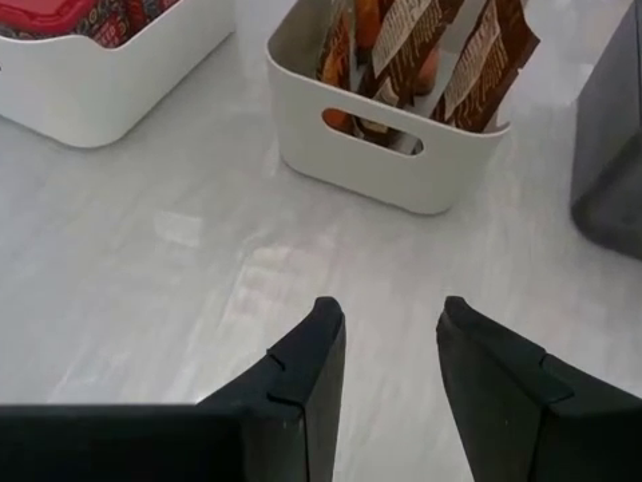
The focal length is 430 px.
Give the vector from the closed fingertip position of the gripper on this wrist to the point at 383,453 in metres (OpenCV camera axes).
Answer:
(0.013, 0.084, 0.100)

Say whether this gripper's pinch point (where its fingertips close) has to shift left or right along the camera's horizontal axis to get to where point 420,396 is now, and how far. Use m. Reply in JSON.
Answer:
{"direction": "right", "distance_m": 0.035}

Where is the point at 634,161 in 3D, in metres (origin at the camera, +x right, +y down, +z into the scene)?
(0.176, -0.045, 0.231)

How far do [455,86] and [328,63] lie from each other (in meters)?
0.076

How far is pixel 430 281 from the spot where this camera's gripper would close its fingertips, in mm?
159

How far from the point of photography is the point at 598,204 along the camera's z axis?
265 millimetres

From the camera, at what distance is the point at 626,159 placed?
9.31 inches

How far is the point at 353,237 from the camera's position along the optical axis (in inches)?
10.72

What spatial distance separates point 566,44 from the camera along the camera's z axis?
0.405 m

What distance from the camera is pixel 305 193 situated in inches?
11.30

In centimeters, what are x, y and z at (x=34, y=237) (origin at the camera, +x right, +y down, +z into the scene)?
(-16.3, -0.2, 25.6)

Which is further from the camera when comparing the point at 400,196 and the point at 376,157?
the point at 400,196

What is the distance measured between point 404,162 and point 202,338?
14.7 centimetres

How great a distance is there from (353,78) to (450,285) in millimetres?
185

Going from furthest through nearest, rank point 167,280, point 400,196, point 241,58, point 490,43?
point 241,58, point 400,196, point 167,280, point 490,43

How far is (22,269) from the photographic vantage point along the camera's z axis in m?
0.245

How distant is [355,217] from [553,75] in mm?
251

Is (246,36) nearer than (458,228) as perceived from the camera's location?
No

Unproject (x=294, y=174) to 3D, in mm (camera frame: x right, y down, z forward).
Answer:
(-17, -45, 294)

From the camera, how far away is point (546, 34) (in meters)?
0.412

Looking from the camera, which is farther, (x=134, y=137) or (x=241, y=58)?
(x=241, y=58)

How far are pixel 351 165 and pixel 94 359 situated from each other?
17.5 centimetres

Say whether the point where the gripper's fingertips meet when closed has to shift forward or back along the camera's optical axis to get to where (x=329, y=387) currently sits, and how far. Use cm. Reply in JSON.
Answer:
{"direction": "back", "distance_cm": 3.0}

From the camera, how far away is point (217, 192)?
0.925 ft

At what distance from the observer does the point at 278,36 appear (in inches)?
9.49

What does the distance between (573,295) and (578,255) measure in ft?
0.106

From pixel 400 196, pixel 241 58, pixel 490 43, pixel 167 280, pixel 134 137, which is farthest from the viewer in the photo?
pixel 241 58
